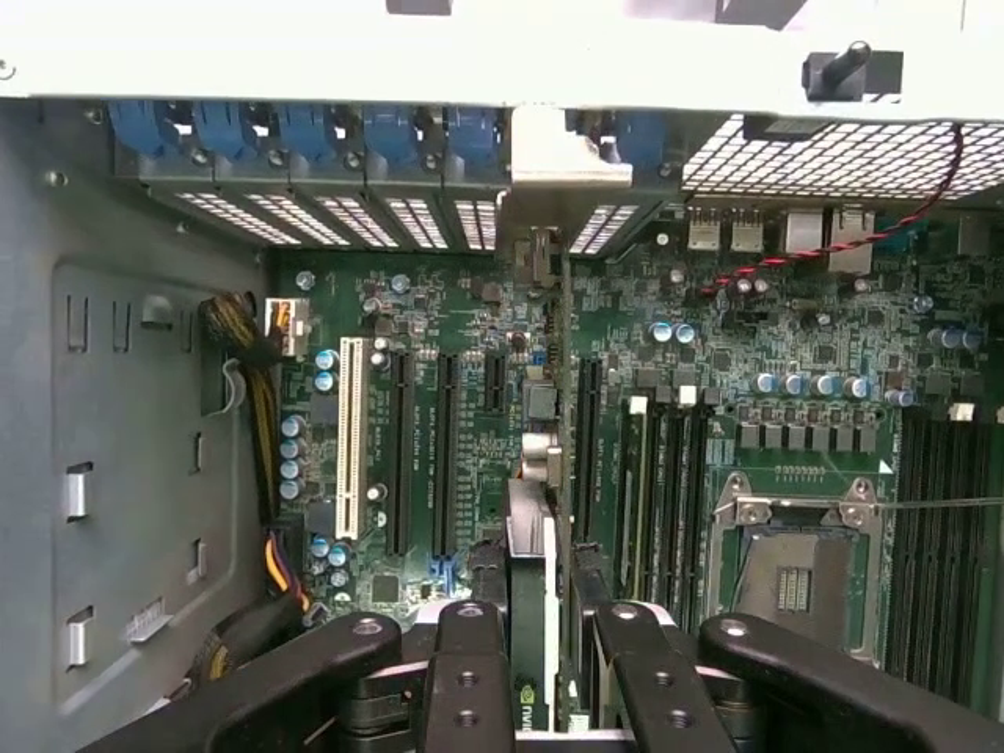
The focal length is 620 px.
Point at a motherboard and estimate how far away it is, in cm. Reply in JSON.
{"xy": [778, 430], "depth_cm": 26.0}
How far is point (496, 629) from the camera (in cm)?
10.2
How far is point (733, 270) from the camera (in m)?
0.262
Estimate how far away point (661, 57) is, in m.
0.117
